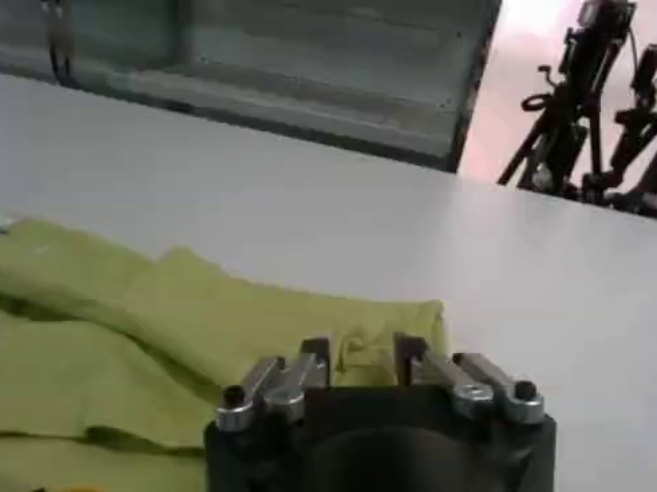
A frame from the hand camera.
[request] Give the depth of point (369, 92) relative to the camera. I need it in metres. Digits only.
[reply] 1.346
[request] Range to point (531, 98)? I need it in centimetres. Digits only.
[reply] 120.1
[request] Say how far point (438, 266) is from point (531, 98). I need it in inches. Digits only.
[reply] 41.6
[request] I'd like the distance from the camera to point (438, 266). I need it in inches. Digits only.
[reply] 14.2
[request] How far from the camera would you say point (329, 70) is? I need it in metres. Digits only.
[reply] 1.355
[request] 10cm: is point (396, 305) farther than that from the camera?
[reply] Yes
